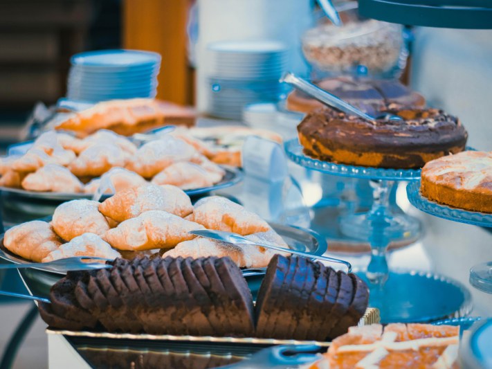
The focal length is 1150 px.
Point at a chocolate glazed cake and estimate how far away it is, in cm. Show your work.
Location: (382, 137)
Endpoints: (299, 138), (466, 137)
Apparent size = √((466 − 299)² + (138 − 137)²) = 167 px
Actual size ≈ 24.2 cm
Depth = focal length × actual size / apparent size = 1150 × 24.2 / 167 = 166.6 cm
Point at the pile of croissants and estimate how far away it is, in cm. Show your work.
Location: (144, 229)
Endpoints: (5, 233), (269, 227)
Apparent size = √((269 − 5)² + (233 − 227)²) = 264 px
Actual size ≈ 34.4 cm
Depth = focal length × actual size / apparent size = 1150 × 34.4 / 264 = 149.8 cm
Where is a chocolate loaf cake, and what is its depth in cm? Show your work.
Location: (207, 299)
Endpoints: (39, 304), (365, 299)
Apparent size = √((365 − 39)² + (304 − 299)²) = 326 px
Actual size ≈ 36.6 cm
Depth = focal length × actual size / apparent size = 1150 × 36.6 / 326 = 129.1 cm
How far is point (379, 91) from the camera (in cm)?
207.4
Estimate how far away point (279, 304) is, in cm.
127.2
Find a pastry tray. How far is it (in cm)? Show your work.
Location: (237, 340)
Endpoints: (46, 332), (378, 321)
Apparent size = √((378 − 46)² + (332 − 321)²) = 332 px
Actual size ≈ 37.5 cm
Depth = focal length × actual size / apparent size = 1150 × 37.5 / 332 = 129.9 cm
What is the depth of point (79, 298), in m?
1.295
